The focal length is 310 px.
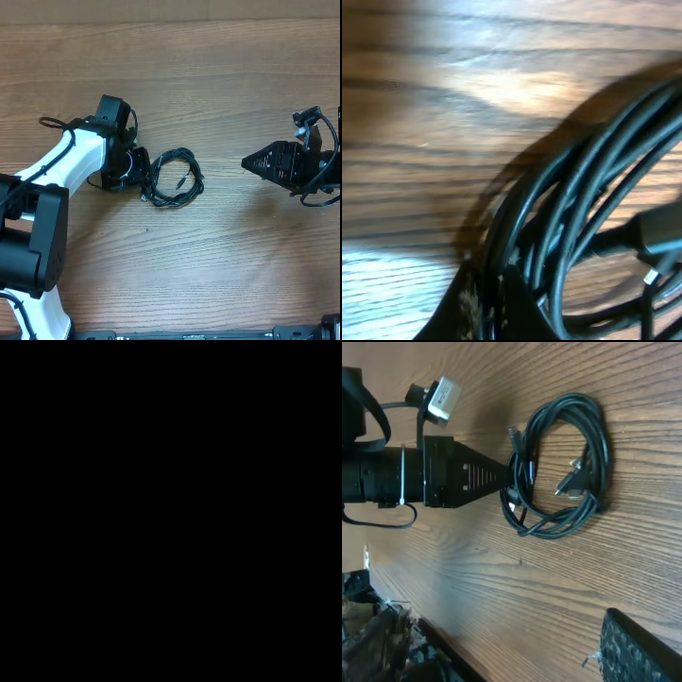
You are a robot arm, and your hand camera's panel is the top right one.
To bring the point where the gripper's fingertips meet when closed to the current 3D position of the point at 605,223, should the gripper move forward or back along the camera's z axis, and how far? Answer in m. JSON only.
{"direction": "forward", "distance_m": 0.023}

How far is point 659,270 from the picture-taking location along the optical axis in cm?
13.0

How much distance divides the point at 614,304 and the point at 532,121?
10.6cm

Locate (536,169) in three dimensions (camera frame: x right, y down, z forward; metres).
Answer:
(0.007, 0.000, 0.087)

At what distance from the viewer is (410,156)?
7.5 cm

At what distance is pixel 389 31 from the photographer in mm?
61

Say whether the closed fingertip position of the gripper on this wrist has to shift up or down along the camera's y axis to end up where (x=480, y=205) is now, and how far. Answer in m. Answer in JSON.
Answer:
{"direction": "up", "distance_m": 0.023}

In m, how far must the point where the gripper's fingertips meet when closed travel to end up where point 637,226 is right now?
0.05

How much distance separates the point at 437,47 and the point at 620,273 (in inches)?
4.75

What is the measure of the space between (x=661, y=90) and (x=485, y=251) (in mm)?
68

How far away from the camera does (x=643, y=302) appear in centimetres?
13.5

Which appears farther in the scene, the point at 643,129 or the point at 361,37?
the point at 643,129

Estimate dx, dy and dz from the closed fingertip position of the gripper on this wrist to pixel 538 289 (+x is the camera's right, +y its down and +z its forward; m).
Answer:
(0.015, 0.003, 0.001)

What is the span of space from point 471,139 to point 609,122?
0.125ft

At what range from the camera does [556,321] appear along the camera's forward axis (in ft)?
0.33

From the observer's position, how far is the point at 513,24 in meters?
0.07

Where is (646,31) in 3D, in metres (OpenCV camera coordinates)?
(0.037, -0.038, 0.086)

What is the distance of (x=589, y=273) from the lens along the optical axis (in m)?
0.13

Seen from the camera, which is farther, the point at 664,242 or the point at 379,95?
the point at 664,242

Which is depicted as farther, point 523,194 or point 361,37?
point 523,194

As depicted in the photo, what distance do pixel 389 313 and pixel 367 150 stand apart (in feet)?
0.19

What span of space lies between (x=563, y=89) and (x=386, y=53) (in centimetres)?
4.6

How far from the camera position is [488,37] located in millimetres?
69

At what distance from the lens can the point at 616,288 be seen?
0.14 metres

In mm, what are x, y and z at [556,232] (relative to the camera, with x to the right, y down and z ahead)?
(13, 18, 91)
